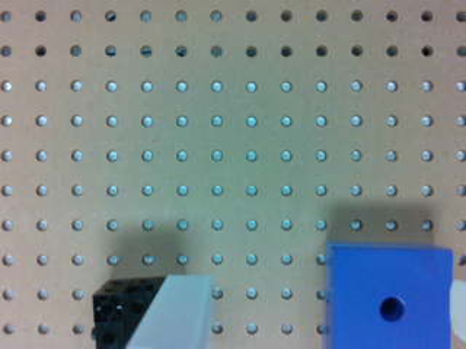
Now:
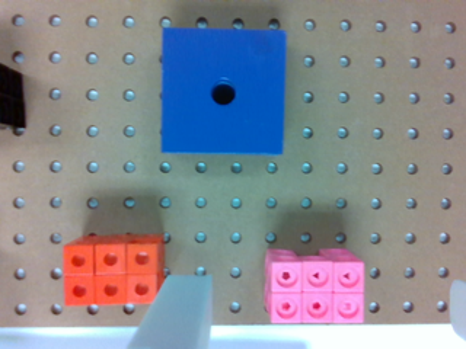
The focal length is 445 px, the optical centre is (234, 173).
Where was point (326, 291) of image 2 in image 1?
out of view
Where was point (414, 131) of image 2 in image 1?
out of view
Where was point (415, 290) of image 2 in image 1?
out of view
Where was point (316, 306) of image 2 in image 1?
out of view
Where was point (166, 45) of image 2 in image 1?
[337, 264]
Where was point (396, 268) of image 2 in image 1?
out of view
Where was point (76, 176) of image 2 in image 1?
out of view
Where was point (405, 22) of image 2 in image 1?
out of view
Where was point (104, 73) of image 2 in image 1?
[263, 272]
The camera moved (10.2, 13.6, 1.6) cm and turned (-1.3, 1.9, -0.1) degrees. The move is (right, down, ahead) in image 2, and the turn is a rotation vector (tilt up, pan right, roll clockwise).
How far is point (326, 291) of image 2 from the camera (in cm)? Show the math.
In image 1: out of view, so can't triangulate
Depth ≈ 28.6 cm
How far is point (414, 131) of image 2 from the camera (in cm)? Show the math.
In image 1: out of view, so can't triangulate
Depth ≈ 32.5 cm
